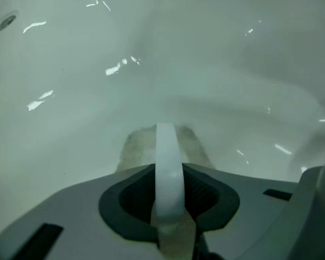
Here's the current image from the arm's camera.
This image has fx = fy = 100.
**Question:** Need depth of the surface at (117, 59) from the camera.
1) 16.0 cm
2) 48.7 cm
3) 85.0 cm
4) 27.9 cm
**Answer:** 1

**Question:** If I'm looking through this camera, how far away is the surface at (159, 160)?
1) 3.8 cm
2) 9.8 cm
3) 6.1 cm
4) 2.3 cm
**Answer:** 2

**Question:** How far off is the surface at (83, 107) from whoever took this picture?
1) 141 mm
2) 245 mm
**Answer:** 1

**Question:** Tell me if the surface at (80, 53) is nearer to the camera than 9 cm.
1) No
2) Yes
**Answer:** 1

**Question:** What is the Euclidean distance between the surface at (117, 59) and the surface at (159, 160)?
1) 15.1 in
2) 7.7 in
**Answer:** 2

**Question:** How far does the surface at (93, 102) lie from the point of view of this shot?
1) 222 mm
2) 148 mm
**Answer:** 2

